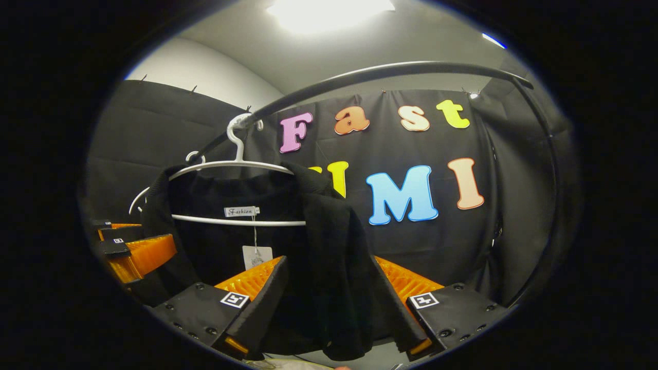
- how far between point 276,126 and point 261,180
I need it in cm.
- approx. 113 cm
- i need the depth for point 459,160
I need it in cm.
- approx. 66 cm
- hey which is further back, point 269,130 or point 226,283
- point 269,130
